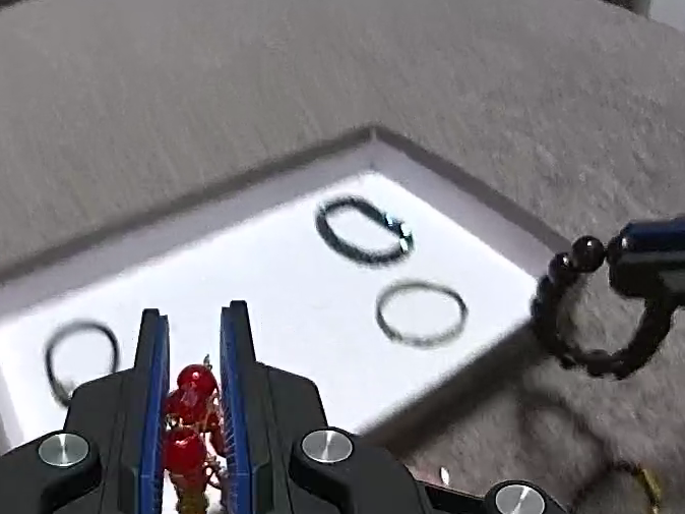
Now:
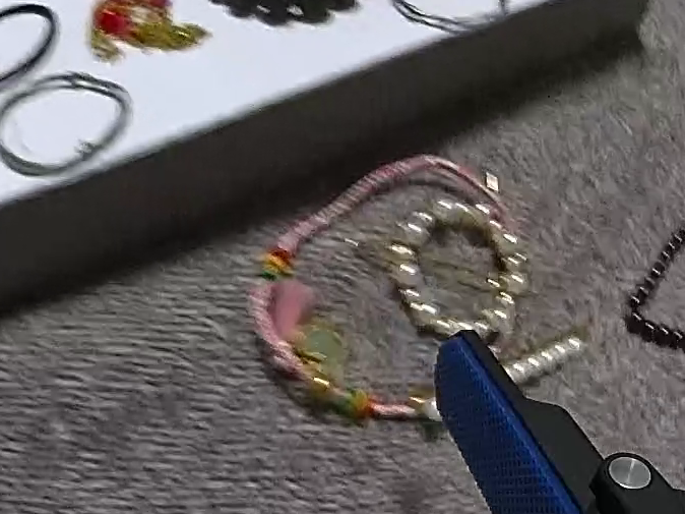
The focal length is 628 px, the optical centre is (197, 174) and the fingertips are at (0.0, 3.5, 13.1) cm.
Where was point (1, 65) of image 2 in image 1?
[78, 382]
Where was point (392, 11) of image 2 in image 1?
[377, 332]
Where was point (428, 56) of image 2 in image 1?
[400, 410]
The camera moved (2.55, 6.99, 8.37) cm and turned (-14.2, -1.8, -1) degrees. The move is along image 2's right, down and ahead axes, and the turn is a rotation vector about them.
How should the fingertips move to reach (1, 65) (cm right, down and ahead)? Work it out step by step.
In image 1: (78, 382)
Lens distortion: too large to triangulate
Depth ≈ 23.5 cm
Right of the camera ≈ -7.7 cm
Down from the camera ≈ -4.3 cm
Offset = (right, down, depth) - fingertips = (-7.7, -4.3, 23.5) - (0.0, 3.5, 13.1) = (-7.7, -7.8, 10.4) cm
Between the fingers? no
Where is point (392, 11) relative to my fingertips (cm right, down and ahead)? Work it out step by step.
In image 1: (377, 332)
Lens distortion: too large to triangulate
Depth ≈ 23.5 cm
Right of the camera ≈ 7.8 cm
Down from the camera ≈ -6.5 cm
Offset = (right, down, depth) - fingertips = (7.8, -6.5, 23.5) - (0.0, 3.5, 13.1) = (7.8, -10.0, 10.4) cm
Between the fingers? no
